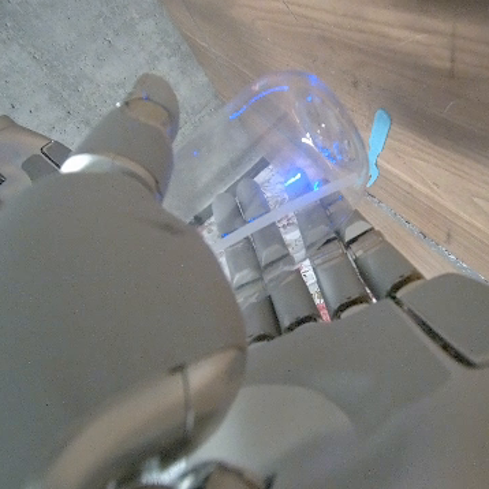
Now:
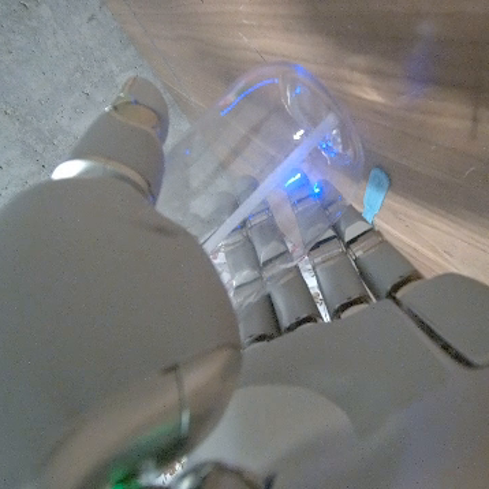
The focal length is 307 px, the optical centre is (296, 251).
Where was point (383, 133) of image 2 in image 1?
[386, 76]
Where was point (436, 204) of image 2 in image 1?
[426, 138]
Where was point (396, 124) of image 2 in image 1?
[397, 68]
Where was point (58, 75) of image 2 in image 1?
[81, 21]
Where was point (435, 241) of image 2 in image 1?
[425, 173]
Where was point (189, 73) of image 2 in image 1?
[212, 22]
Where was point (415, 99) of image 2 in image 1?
[411, 44]
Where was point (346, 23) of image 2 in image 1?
out of view
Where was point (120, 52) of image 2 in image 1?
out of view
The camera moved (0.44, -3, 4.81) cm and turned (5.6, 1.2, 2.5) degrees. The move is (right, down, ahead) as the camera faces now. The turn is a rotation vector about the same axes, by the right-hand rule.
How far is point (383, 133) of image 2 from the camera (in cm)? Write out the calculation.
Same point in image 1: (386, 76)
Lens distortion: small, but non-square pixels can throw off triangulation
Depth by eye ≈ 16.5 cm
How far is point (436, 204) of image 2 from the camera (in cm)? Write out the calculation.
Same point in image 1: (426, 138)
Lens distortion: small, but non-square pixels can throw off triangulation
Depth by eye ≈ 16.9 cm
